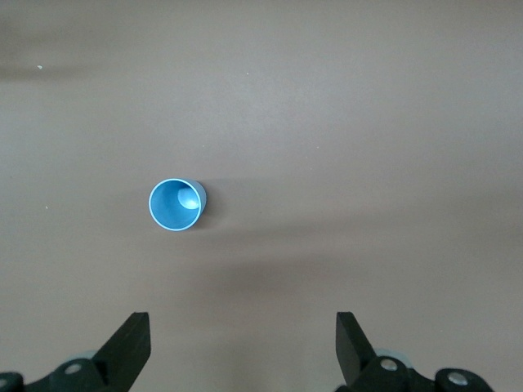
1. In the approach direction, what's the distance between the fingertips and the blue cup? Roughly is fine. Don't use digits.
Sixteen inches.
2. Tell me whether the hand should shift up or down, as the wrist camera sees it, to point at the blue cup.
Up.
